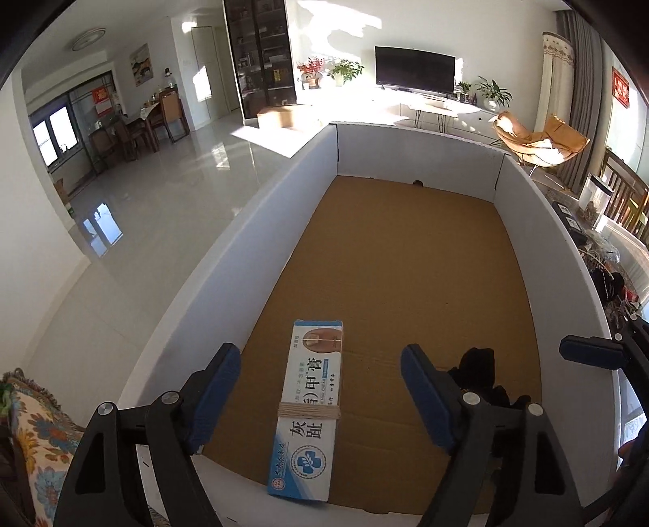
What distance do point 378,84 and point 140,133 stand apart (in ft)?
11.656

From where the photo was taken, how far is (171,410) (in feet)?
0.202

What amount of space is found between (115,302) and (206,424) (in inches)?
55.25

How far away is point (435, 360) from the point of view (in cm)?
19.0

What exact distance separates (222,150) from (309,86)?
1294 mm

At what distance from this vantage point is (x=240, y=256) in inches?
7.02

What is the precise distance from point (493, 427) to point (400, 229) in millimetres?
280

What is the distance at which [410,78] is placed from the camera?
191.1 cm

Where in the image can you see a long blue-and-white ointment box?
(310,405)

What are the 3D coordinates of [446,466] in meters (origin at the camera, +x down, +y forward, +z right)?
(0.138, 0.130, 0.096)

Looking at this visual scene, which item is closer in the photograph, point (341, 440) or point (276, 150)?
point (341, 440)

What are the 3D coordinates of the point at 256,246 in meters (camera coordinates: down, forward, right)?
(-0.029, 0.201, -0.051)

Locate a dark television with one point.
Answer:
[413, 70]

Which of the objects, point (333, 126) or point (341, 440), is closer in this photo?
point (341, 440)

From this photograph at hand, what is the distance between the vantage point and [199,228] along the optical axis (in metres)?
1.346

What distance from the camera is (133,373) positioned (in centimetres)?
10.4

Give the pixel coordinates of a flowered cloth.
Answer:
(37,426)

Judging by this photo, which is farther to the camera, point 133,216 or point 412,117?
point 412,117

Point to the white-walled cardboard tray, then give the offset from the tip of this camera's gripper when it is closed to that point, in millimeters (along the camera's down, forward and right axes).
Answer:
(284, 178), offset (-133, 94, -32)

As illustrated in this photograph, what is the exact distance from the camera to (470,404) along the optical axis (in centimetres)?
6.3

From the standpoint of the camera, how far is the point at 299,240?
300mm
